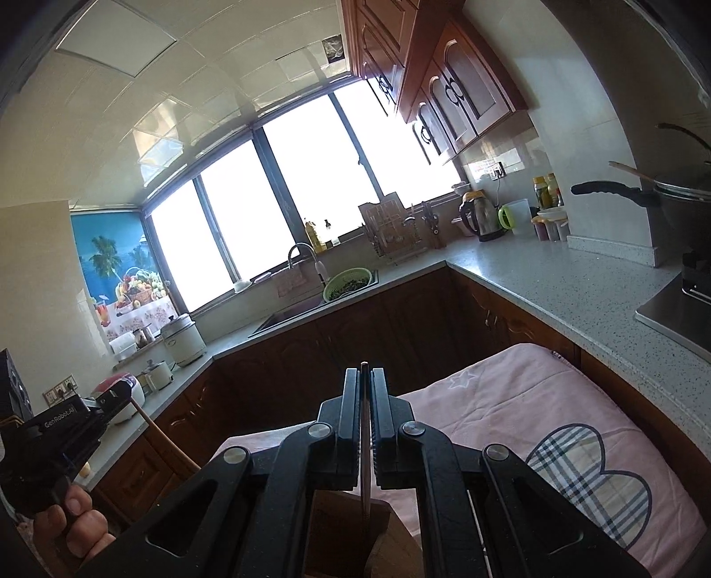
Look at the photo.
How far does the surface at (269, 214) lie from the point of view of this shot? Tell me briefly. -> Depth: 1768mm.
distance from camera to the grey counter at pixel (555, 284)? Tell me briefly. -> About 491mm from the camera.
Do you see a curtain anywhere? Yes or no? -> No
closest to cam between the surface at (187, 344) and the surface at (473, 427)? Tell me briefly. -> The surface at (473, 427), I think.
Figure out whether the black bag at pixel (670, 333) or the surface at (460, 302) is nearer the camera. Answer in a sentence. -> No black bag in view, so I can't say.
